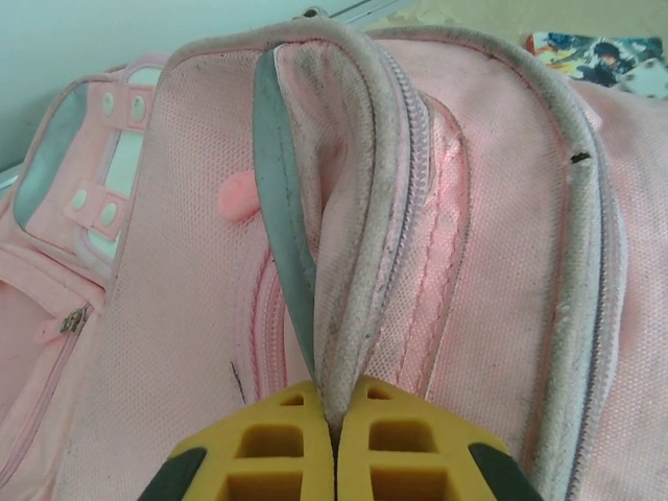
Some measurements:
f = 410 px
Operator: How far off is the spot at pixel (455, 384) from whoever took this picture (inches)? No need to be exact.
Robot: Roughly 4 inches from the viewpoint.
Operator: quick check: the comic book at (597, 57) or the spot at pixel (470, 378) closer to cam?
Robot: The closer one is the spot at pixel (470, 378).
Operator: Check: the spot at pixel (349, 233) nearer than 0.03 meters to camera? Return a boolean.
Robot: false
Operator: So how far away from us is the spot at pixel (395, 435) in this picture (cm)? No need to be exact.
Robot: Maybe 7 centimeters.
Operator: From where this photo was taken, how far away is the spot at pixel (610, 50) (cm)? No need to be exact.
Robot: Roughly 48 centimeters from the viewpoint.
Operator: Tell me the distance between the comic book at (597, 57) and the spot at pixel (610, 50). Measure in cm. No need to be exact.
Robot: Roughly 2 centimeters in a straight line.
